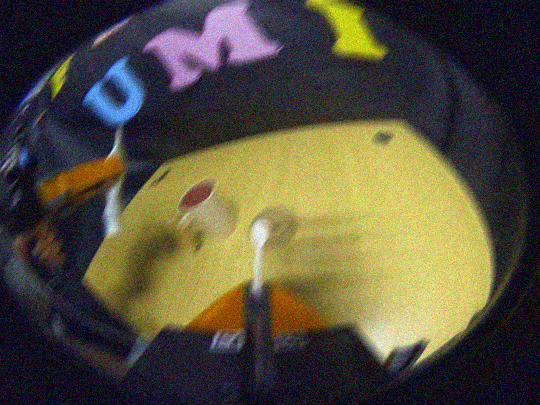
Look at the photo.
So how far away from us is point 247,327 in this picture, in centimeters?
~7.5 centimeters.
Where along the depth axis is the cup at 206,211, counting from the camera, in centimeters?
~27.2 centimeters.
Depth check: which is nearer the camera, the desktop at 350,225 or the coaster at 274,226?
The desktop.
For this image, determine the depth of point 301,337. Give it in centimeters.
~6.1 centimeters.
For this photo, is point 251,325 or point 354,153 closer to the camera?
Point 251,325.
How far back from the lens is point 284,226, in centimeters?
~29.9 centimeters.
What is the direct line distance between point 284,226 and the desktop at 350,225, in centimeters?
~10.8 centimeters.
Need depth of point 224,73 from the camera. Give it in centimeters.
~39.8 centimeters.
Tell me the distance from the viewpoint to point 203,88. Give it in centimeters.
~44.1 centimeters.
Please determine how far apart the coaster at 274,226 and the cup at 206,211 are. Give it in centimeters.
~11.7 centimeters.
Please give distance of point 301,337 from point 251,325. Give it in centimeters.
~3.0 centimeters.
